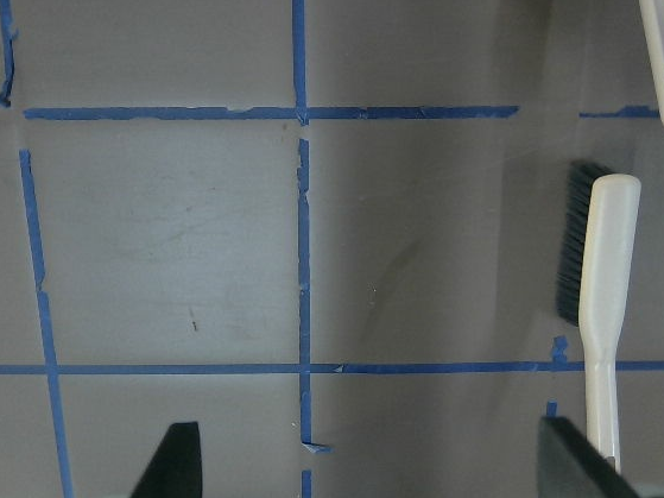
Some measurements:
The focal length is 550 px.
I want to know how far the surface at (339, 336) is from the camera. Answer in centimeters. Just the number.
=> 52.2
Is the surface at (378, 164) out past 20 cm from the camera? (Y/N)
=> Y
Based on this photo, what's the distance between the surface at (508, 86) and the surface at (232, 424), in centimeters? Just the number.
=> 40.5
What is the depth value of the surface at (508, 86), in centimeters? Just the number.
=> 46.3
Please tell me the depth of the surface at (152, 184) as seen from the camera. Answer in centimeters. Just the number.
=> 47.9
Tell me the distance between the surface at (378, 164) and the surface at (364, 20). Answer in centimeters. Just the number.
=> 11.8
